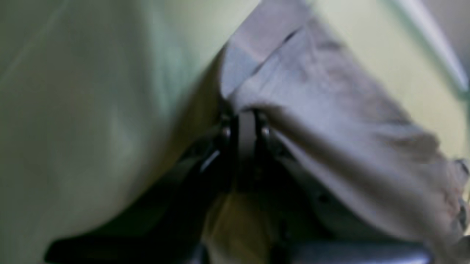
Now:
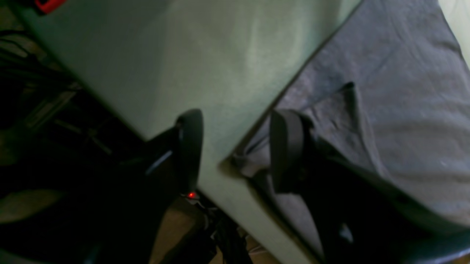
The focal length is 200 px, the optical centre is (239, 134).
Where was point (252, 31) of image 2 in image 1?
[47, 139]
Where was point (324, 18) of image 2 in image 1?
[136, 98]
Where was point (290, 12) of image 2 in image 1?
[92, 104]
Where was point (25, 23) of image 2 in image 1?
out of view
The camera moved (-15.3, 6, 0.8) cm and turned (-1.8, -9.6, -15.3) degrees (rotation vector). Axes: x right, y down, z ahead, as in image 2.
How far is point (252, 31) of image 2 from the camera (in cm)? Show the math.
Same point in image 1: (47, 139)
Lens distortion: small
Without the rotation = (47, 139) rotated by (1.8, 9.6, 15.3) degrees = (107, 92)
Disparity in x = 107 - 252 = -145 px
Pixels from centre = 107 - 239 = -132 px
Depth = (focal length * move right - pixels from centre * move ahead) / disparity = (200 * (-15.3) - (-132) * 0.8) / (-145) = (-3060 - (-105.6)) / (-145) = -2954.4 / (-145) = 20.4 cm
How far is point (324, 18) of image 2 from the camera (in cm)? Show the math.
Same point in image 1: (136, 98)
Lens distortion: small
Without the rotation = (136, 98) rotated by (1.8, 9.6, 15.3) degrees = (187, 74)
Disparity in x = 187 - 324 = -137 px
Pixels from centre = 187 - 239 = -52 px
Depth = (focal length * move right - pixels from centre * move ahead) / disparity = (200 * (-15.3) - (-52) * 0.8) / (-137) = (-3060 - (-41.6)) / (-137) = -3018.4 / (-137) = 22.0 cm
